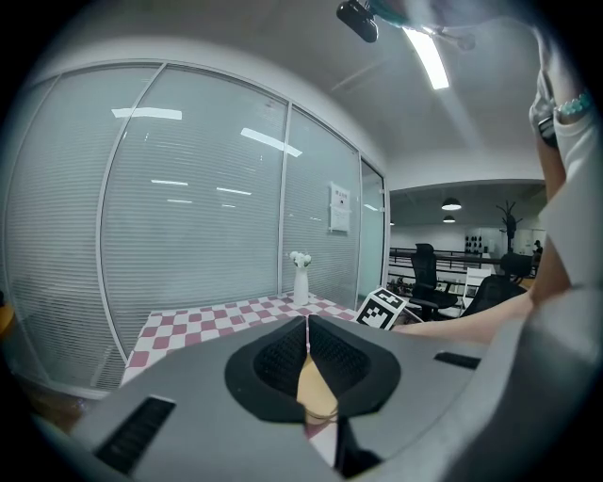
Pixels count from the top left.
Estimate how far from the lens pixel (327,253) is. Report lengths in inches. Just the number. 52.1
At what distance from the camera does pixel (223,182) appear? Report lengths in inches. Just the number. 29.6
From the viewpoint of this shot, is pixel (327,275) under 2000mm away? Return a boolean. true
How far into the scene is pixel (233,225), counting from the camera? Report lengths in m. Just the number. 0.804
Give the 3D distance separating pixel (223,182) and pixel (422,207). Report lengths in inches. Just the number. 191.7
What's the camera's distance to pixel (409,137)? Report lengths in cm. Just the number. 207.3
